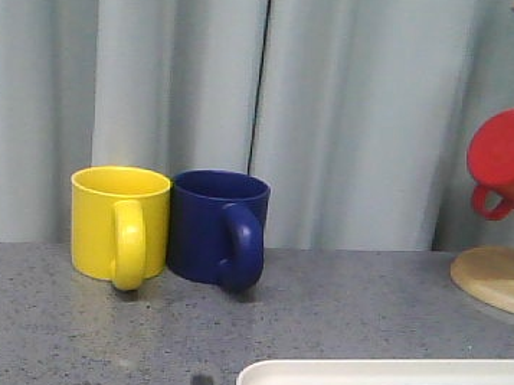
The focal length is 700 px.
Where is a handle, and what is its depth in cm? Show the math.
Pixel: (130, 218)
Edges: (129, 201), (129, 290)
Size in the image = 290 − 201 = 89 px
Physical size ≈ 7.4 cm
Distance from the camera = focal length × physical size ÷ size in the image = 700 × 7.4 ÷ 89 = 58.2 cm
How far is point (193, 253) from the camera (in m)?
0.621
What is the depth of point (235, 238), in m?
0.576
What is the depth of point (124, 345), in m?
0.521
